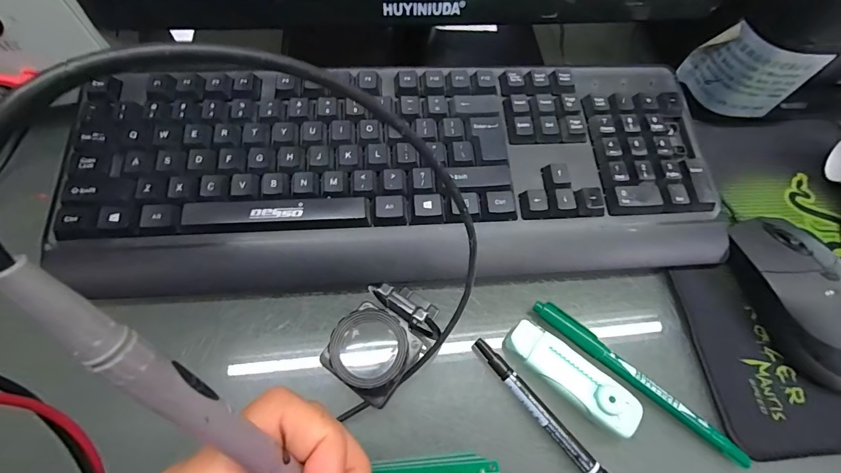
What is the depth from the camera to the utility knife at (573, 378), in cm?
22.9
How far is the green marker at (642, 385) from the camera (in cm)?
23.4
